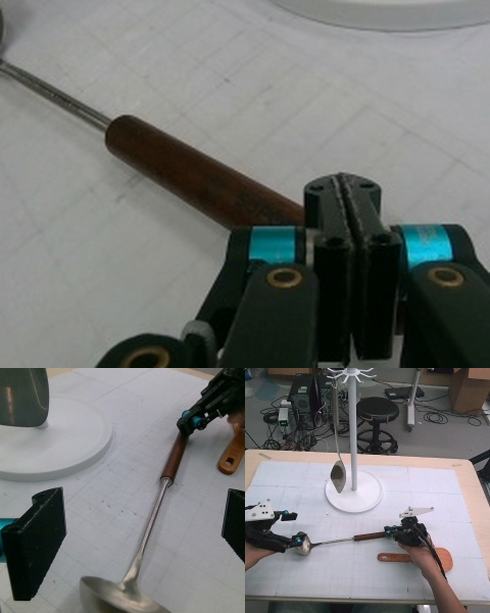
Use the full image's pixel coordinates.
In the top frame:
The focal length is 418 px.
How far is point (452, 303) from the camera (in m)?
0.062
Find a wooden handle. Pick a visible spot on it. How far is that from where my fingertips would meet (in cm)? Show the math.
Where the fingertips would meet: pixel (328, 218), depth: about 11.2 cm
Wooden handle: pixel (184, 171), depth: about 14.1 cm
Forward = object depth - fingertip depth = 14.1 - 11.2 = 2.9 cm
Right of the fingertips: about -4.6 cm
Down from the fingertips: about -1.4 cm
Total distance = sqrt(forward^2 + right^2 + down^2) = sqrt(2.9^2 + (-4.6)^2 + (-1.4)^2) = 5.6 cm
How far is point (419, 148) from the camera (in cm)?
13.9
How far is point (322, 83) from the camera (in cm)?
16.5
